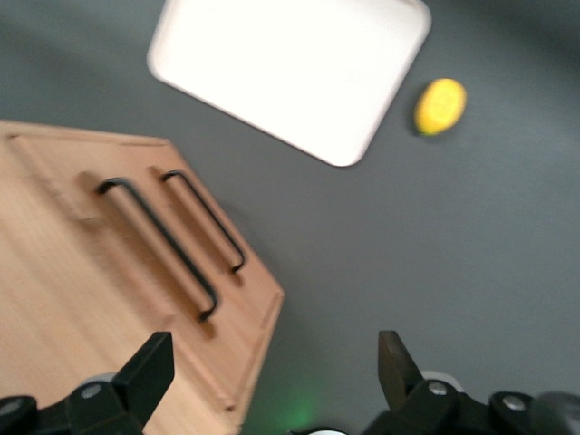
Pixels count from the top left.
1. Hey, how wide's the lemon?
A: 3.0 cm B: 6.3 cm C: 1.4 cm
B
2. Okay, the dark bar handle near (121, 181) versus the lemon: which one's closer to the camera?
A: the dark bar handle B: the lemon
A
